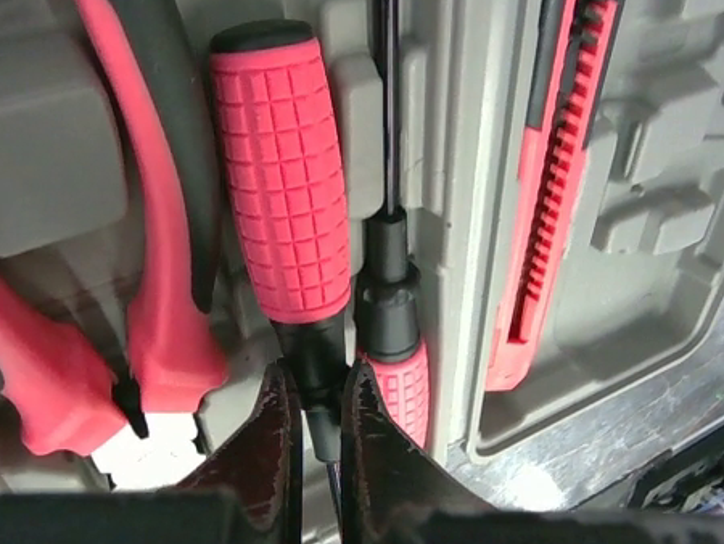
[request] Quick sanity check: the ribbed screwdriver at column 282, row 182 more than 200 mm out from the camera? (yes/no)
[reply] No.
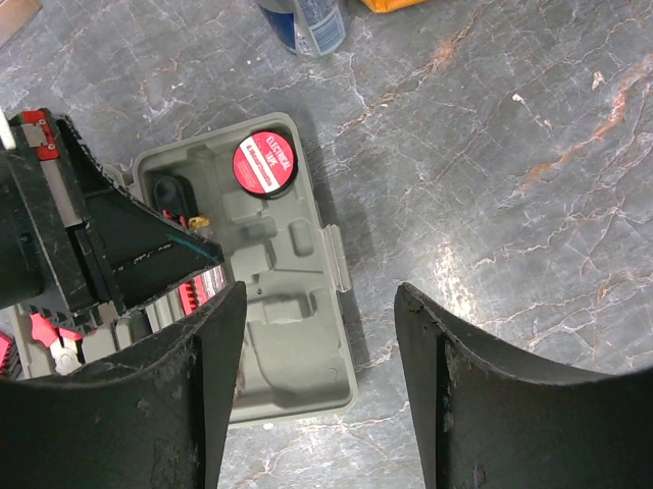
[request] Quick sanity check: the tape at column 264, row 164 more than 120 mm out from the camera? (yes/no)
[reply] Yes.
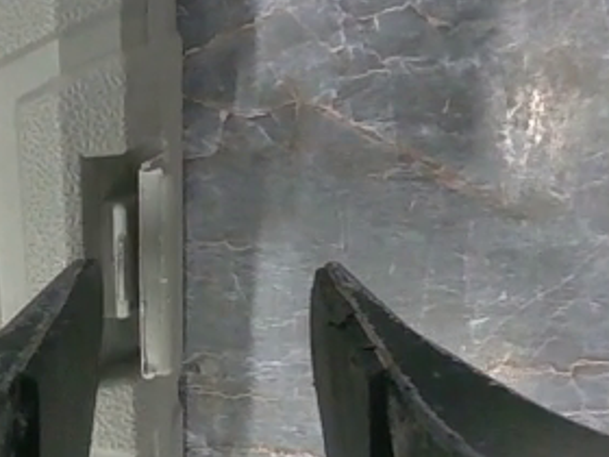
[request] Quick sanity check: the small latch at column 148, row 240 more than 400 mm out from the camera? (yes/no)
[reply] No.
